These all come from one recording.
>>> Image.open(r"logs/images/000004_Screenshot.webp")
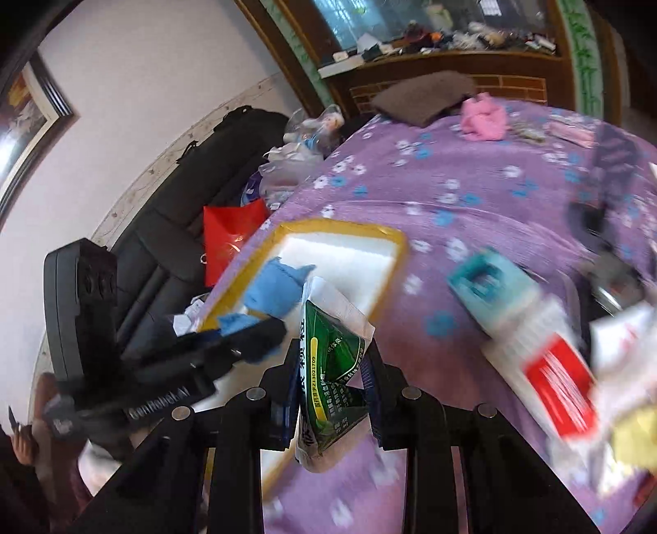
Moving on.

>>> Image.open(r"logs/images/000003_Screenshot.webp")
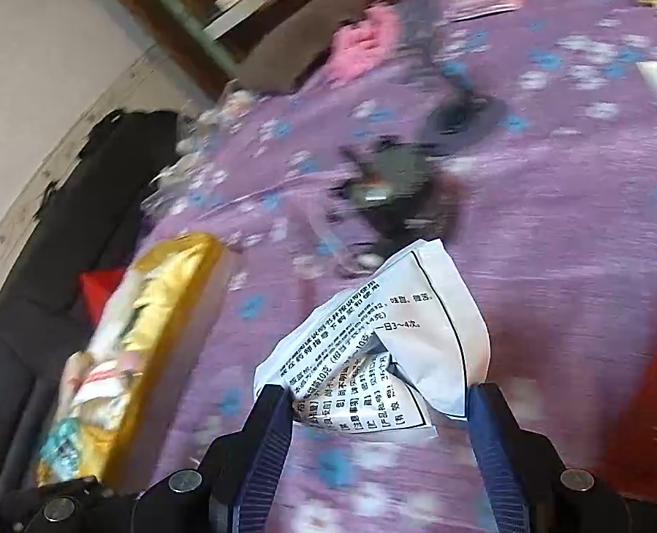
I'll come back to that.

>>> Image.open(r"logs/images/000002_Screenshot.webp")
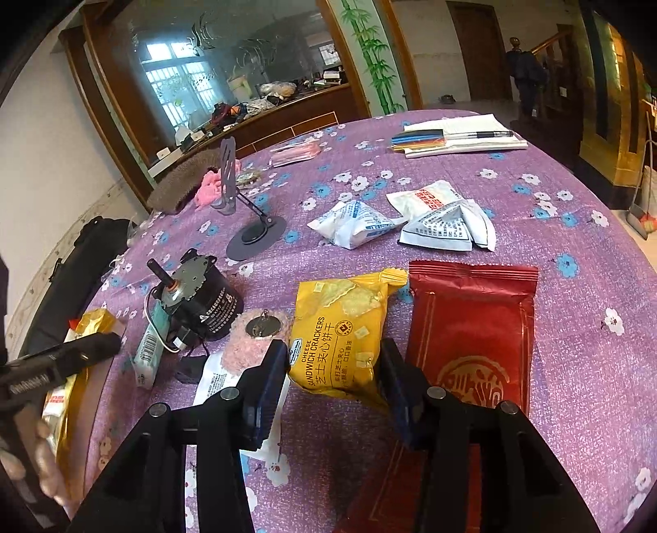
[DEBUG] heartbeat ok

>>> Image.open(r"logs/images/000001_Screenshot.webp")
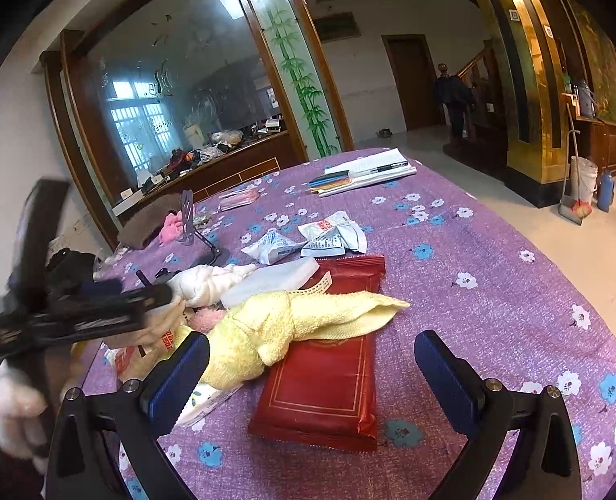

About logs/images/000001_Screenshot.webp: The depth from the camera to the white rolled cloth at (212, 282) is 230 mm.
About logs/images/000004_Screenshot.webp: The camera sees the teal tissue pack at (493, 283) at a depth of 166 mm.
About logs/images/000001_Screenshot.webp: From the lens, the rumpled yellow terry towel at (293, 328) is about 153 mm away.
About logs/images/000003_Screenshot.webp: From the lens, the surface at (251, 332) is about 348 mm away.
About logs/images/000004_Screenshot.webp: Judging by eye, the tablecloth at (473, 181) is 280 mm from the camera.
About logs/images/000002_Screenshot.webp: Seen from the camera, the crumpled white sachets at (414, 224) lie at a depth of 190 mm.
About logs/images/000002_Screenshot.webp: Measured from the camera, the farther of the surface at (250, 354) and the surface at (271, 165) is the surface at (271, 165).
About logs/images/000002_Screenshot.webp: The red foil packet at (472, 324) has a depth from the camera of 117 mm.
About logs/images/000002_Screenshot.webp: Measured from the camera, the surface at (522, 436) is 49 mm away.
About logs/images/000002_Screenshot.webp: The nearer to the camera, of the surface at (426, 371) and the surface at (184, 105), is the surface at (426, 371).
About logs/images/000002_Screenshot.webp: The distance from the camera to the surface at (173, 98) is 992 mm.
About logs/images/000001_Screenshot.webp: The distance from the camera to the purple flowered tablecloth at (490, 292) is 169 mm.
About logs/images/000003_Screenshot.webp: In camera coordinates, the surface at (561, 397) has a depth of 174 mm.
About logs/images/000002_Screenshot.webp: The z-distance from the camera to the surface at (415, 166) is 295 mm.
